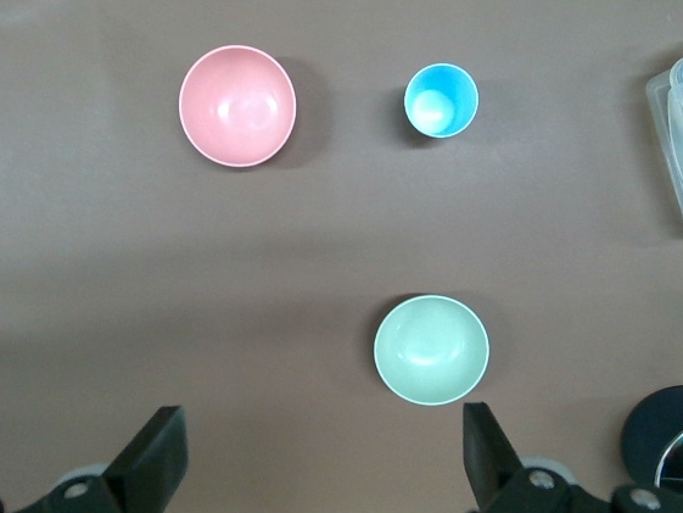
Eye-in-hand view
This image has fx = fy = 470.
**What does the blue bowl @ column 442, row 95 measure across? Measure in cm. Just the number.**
8.2

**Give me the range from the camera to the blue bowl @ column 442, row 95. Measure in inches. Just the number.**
21.8

